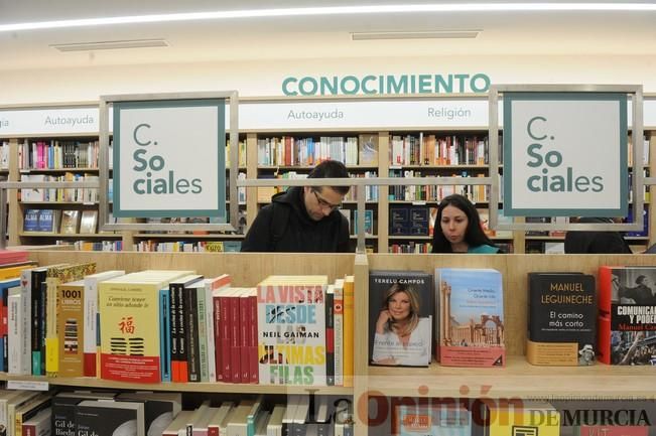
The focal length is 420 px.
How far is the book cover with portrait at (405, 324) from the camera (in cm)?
128.6
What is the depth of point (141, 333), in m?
1.245
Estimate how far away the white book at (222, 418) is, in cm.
132.8
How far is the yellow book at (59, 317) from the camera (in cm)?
128.7
